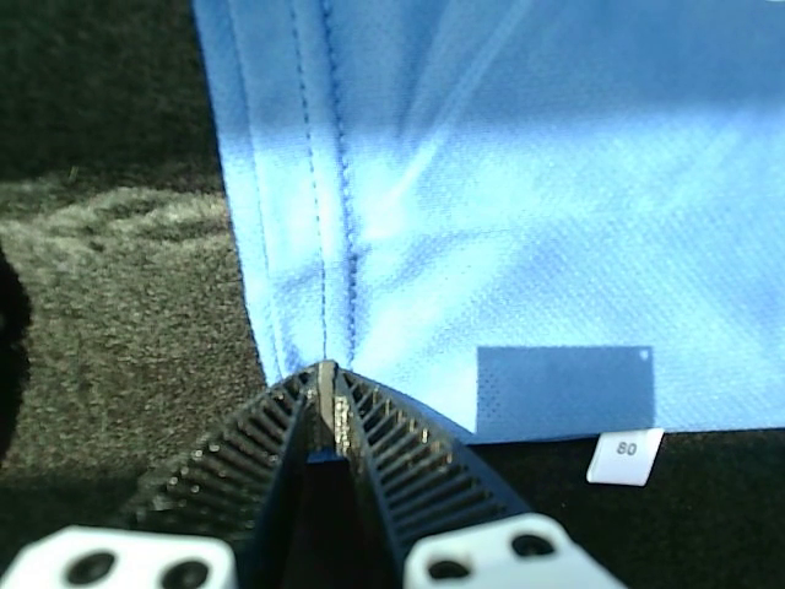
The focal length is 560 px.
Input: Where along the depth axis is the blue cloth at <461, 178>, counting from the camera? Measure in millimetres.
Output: approximately 125 millimetres
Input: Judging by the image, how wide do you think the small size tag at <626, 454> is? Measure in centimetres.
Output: approximately 1.6 centimetres
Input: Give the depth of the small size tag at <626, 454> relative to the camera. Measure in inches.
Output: approximately 5.6 inches
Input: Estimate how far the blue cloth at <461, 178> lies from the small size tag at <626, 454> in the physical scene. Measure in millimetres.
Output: approximately 82 millimetres
